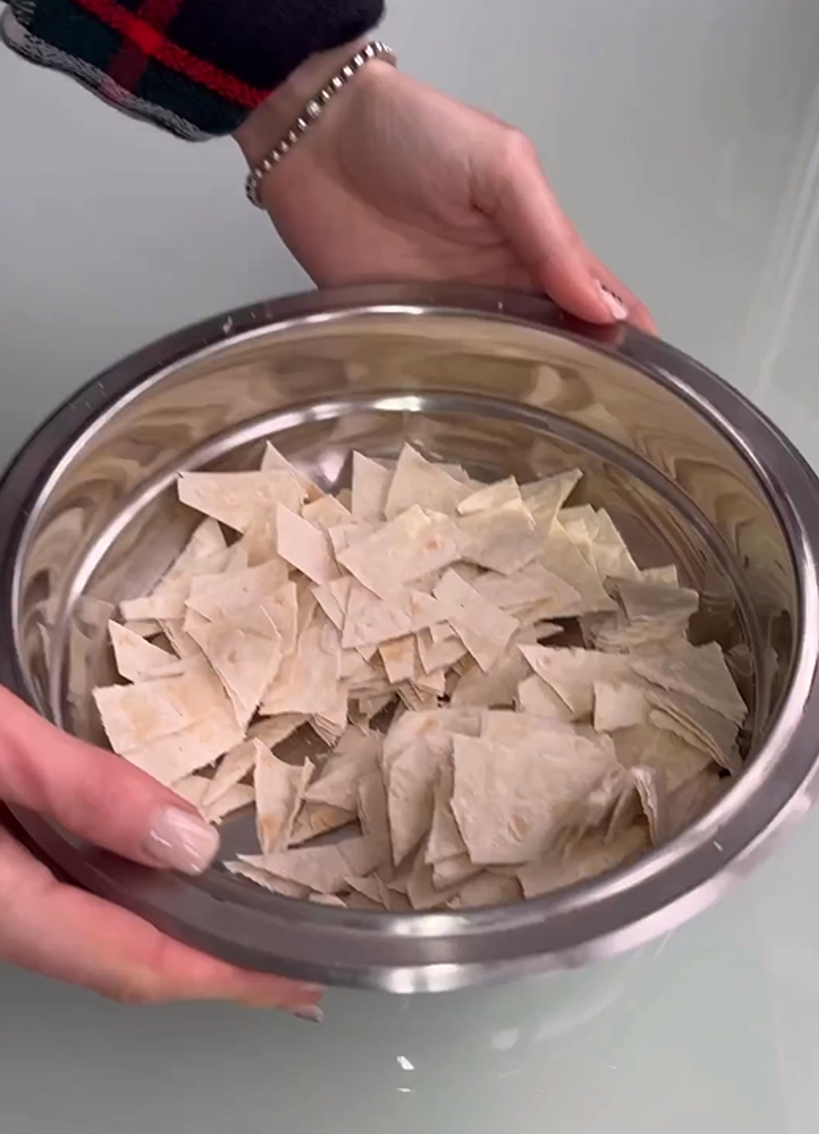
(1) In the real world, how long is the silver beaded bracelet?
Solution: 6.2 cm
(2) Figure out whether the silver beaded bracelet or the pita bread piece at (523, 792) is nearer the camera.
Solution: the pita bread piece
